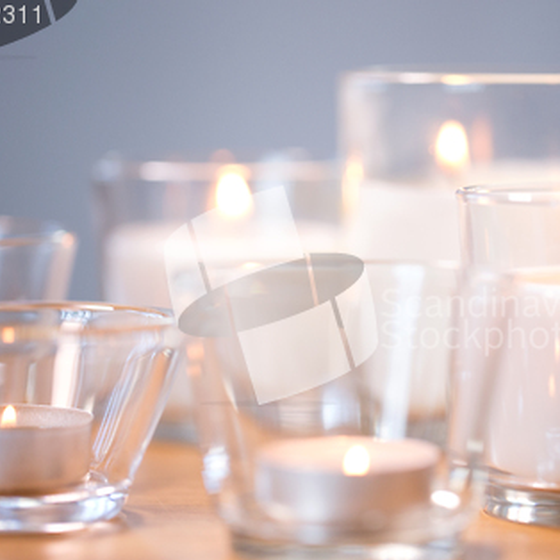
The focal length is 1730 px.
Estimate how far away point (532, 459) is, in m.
0.393
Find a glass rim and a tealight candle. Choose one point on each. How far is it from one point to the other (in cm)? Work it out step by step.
Glass rim: pixel (530, 75), depth ≈ 52.8 cm
Tealight candle: pixel (343, 478), depth ≈ 35.2 cm
Offset in the image plane ≈ 11.7 cm
Depth offset = 52.8 - 35.2 = 17.6 cm
Straight-line distance = √(offset in the image plane² + depth offset²) = √(11.7² + 17.6²) = 21.1 cm
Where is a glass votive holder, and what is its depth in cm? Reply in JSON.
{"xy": [507, 143], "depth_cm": 53.4}
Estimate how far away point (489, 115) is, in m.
0.533
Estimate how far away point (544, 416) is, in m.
0.392
